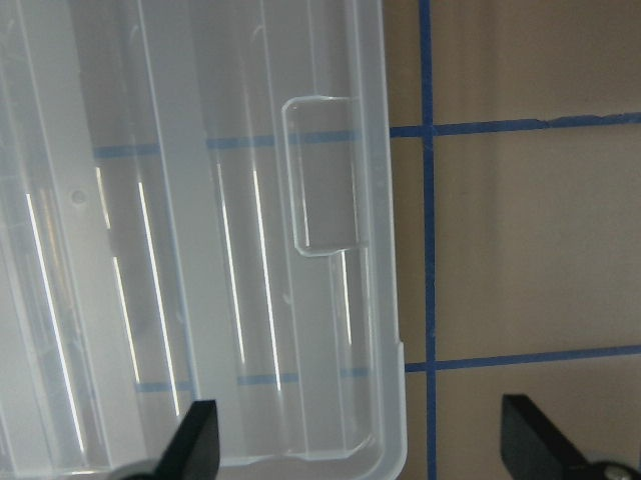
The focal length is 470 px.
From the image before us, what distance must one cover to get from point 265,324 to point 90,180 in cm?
21.2

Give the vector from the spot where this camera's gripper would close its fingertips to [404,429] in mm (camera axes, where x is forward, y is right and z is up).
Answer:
(118, 37, -56)

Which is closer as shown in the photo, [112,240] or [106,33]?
[106,33]

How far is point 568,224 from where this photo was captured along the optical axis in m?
0.457

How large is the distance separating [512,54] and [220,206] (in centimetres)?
30.2

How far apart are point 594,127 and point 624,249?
5.03 inches

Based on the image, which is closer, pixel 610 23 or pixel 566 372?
pixel 610 23

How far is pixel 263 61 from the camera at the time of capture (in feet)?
1.365

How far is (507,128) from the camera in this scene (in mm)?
436

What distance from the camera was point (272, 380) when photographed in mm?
482

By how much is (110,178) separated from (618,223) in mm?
488

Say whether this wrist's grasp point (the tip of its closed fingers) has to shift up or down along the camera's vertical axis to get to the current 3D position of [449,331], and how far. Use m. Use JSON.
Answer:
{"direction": "down", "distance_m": 0.036}

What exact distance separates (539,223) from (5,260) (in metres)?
0.503

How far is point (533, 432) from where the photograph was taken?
0.402 ft

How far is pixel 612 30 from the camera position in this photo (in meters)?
0.420

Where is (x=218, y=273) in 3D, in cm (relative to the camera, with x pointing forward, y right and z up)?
(45.6, -10.2, -3.3)

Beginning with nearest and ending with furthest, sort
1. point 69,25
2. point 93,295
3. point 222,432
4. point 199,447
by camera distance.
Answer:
point 199,447, point 69,25, point 93,295, point 222,432

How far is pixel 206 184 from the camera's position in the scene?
1.434ft

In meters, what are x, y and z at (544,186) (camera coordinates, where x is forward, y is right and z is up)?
(0.448, 0.213, 0.052)

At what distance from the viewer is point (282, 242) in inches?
17.80

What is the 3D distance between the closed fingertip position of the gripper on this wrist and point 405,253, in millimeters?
310

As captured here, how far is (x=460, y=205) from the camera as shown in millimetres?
450

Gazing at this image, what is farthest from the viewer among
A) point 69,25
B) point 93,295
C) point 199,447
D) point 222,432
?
point 222,432

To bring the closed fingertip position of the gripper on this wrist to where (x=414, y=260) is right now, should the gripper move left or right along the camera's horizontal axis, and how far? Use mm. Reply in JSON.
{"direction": "right", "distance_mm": 79}

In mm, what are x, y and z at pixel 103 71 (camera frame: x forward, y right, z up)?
(408, -192, 148)

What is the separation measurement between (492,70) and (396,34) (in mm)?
94

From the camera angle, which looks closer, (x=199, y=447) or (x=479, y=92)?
(x=199, y=447)
